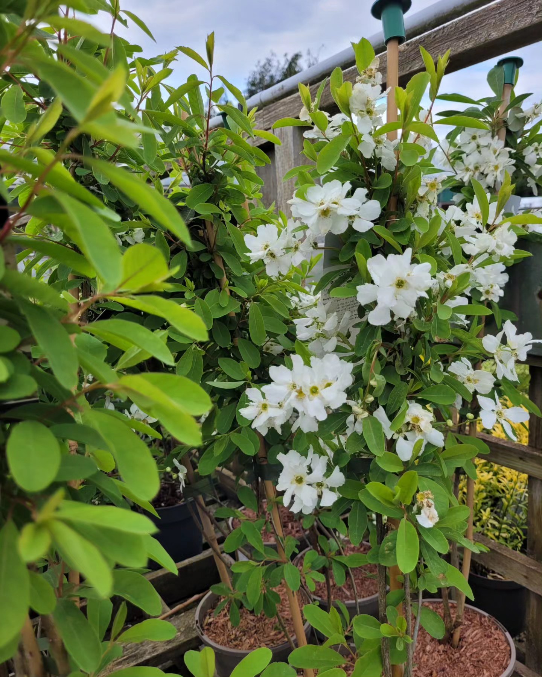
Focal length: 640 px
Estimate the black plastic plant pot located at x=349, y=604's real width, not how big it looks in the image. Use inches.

6.7

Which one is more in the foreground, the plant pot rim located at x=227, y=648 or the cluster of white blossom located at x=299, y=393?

cluster of white blossom

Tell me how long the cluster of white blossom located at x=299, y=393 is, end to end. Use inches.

5.0

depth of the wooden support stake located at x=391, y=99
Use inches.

29.2

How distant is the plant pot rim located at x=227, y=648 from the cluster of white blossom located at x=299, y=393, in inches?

19.7

